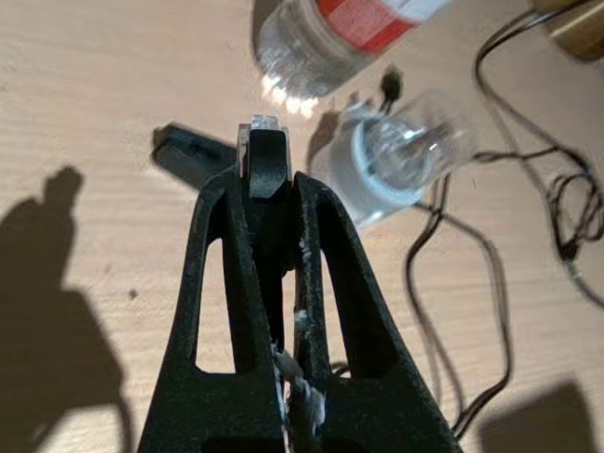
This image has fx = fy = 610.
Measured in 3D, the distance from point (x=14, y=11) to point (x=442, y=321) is 33.3 cm.
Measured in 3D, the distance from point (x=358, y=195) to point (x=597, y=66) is 48.1 cm.
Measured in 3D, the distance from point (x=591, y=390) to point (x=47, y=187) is 42.1 cm.
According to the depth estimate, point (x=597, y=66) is 71.6 cm from the camera.
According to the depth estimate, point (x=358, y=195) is 36.8 cm from the camera.
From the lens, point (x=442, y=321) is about 42.5 cm away.
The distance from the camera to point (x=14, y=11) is 31.7 cm.
